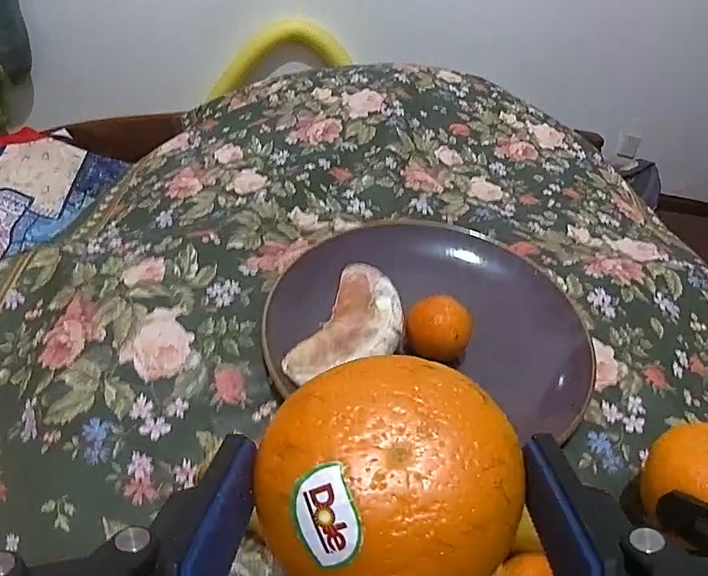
Q1. what depth is the purple plate located at [517, 297] at
A1. Looks like 31.6 cm.

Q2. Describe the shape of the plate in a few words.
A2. Round

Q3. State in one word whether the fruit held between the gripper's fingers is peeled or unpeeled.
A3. Unpeeled

Q4. What's the distance to the Dole sticker located at [327, 516] from the camera position?
A4. Looks like 9.0 cm.

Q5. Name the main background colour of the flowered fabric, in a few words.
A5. Dark green

